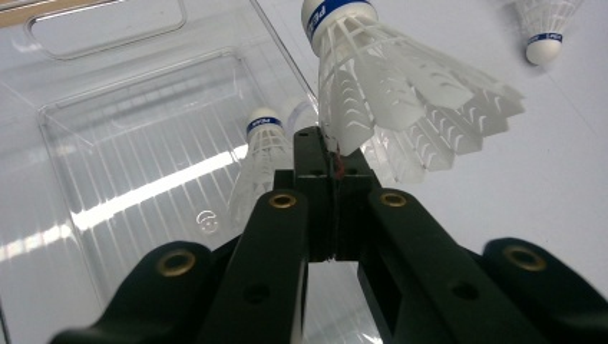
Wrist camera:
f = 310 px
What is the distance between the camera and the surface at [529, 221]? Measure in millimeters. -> 247 mm.
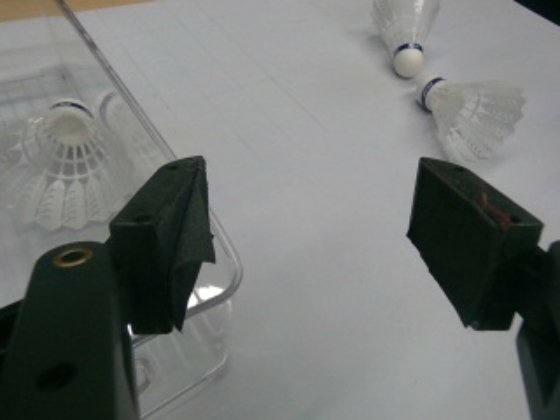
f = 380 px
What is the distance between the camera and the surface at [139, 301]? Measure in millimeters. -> 79 mm.
